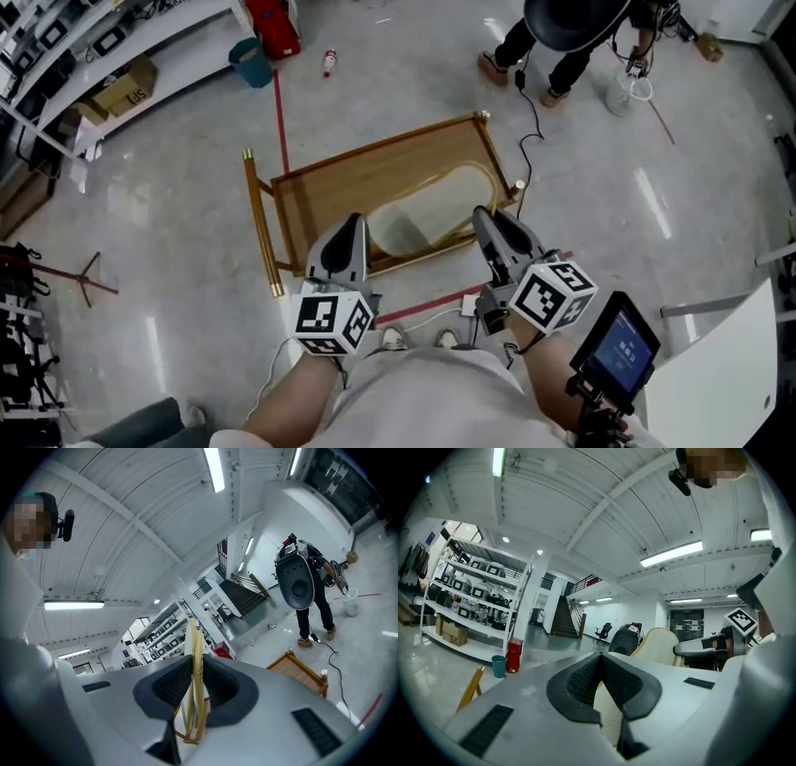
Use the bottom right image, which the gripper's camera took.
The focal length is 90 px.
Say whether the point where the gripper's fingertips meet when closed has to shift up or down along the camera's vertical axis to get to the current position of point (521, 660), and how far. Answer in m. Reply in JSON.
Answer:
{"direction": "down", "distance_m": 1.036}

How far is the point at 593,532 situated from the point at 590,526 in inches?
6.12

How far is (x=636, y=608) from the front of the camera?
3.840 m

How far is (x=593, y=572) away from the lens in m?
2.741

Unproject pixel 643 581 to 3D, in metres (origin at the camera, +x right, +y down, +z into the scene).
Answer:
(1.552, -0.918, 3.064)

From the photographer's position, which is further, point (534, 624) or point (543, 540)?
point (534, 624)

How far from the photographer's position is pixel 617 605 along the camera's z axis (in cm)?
470.4

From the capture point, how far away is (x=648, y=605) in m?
3.455

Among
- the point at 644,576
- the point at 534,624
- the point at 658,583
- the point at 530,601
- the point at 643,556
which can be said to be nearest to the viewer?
the point at 530,601

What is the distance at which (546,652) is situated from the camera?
1.857m

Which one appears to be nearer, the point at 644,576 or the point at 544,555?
the point at 544,555

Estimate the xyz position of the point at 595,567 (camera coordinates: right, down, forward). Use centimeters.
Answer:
(-10.3, -118.9, 268.1)

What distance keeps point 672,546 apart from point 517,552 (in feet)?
24.984

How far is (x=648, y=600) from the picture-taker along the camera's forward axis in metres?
3.492

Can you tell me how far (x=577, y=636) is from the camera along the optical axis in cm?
443.0

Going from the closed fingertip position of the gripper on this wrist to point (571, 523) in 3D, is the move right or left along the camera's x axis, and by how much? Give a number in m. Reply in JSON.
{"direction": "left", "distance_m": 0.561}

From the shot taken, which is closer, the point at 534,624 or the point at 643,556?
the point at 643,556

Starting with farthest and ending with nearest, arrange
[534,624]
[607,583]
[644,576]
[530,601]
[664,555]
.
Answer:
1. [534,624]
2. [607,583]
3. [644,576]
4. [530,601]
5. [664,555]

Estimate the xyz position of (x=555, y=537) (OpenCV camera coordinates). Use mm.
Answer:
(-1054, -1694, 1838)

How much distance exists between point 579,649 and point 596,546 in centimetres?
285.6

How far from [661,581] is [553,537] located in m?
3.426

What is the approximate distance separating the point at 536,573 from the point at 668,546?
9.272 ft

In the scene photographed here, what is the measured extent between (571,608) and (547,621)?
1.751 metres

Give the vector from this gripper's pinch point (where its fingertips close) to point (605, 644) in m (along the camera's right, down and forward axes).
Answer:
(0.264, 1.682, 4.096)

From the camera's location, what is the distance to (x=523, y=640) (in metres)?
1.545

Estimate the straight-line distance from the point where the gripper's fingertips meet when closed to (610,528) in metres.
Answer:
2.086

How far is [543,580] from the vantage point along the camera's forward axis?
21.912ft
